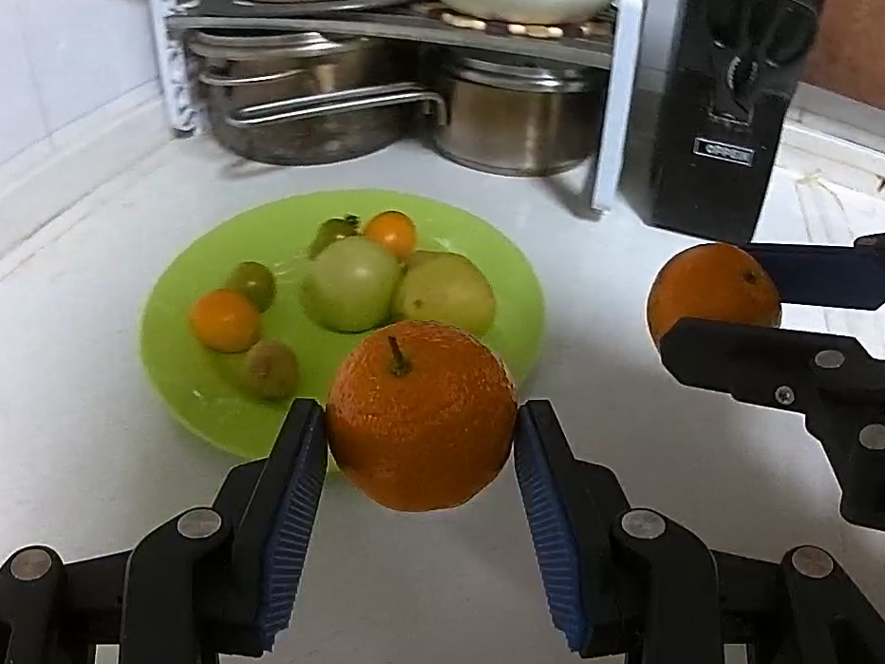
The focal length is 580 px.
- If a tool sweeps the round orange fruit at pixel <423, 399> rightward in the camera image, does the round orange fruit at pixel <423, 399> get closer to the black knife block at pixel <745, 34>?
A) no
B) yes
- B) yes
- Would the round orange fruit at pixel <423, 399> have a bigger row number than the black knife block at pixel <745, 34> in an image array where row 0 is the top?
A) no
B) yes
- B) yes
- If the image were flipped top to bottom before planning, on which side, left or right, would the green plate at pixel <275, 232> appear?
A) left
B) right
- A) left
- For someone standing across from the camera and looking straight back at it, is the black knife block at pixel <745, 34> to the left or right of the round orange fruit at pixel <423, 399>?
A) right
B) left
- B) left
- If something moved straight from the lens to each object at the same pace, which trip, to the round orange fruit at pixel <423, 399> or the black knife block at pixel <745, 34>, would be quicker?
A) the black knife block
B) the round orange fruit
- B) the round orange fruit
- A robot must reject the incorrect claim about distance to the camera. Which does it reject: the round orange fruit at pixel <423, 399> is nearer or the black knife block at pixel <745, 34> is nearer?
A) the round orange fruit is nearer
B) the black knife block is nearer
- B) the black knife block is nearer
